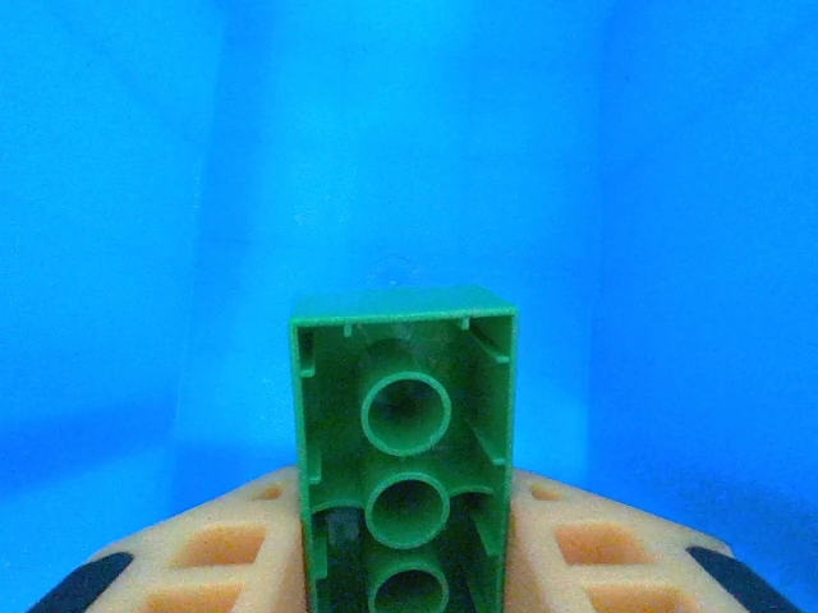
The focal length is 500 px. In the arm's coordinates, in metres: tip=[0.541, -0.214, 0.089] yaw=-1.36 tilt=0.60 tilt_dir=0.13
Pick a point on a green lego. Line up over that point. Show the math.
Green lego: pixel (404, 370)
Spot straight below the gripper: (406, 498)
Error right in the picture ≈ -0.001 m
Error up in the picture ≈ 0.023 m
Picture right, in the arm's axes = (cos(yaw), sin(yaw)) = (cos(-1.36), sin(-1.36)) = (0.209, -0.978)
Picture up, in the arm's axes = (-sin(yaw), cos(yaw)) = (0.978, 0.209)
Move = error right × picture right + error up × picture up = -0.001 × (0.209, -0.978) + 0.023 × (0.978, 0.209) = (0.022, 0.006) m
Goal = tip + move = (0.541, -0.214) + (0.022, 0.006) = (0.563, -0.208) m
Distance to move = √(0.022² + 0.006²) = 0.023 m
Lined up already (within 0.02 m)? 0.023 ≥ 0.02, so no
